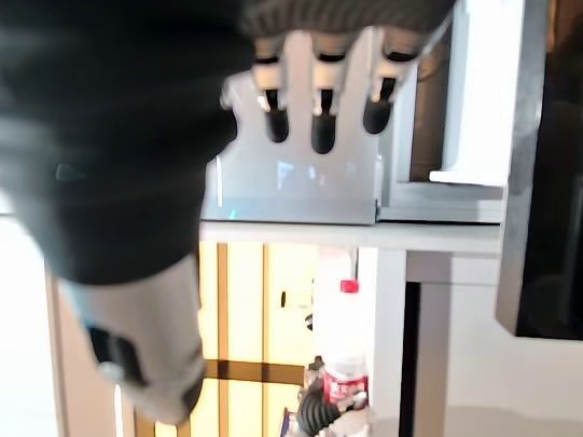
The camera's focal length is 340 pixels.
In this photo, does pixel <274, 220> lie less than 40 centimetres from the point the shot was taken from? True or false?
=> False.
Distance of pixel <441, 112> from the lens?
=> Estimated at 61.0 centimetres.
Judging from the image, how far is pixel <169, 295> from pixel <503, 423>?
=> 62.0 centimetres
